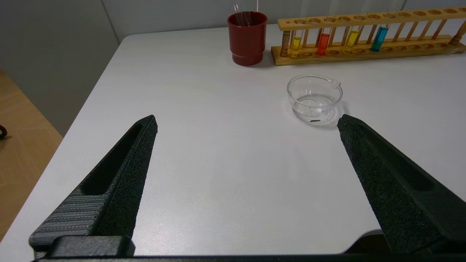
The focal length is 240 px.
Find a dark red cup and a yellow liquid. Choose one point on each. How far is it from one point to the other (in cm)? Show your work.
Dark red cup: at (246, 35), depth ≈ 46.5 cm
Yellow liquid: at (296, 39), depth ≈ 49.2 cm
Difference in the image plane ≈ 10.8 cm
Depth difference = 49.2 - 46.5 = 2.7 cm
Distance = √(difference in the image plane² + depth difference²) = √(10.8² + 2.7²) = 11.1 cm
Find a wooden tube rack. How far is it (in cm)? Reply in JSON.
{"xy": [406, 46], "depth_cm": 49.6}
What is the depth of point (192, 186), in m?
0.315
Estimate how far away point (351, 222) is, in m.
0.269
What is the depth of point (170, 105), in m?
0.434
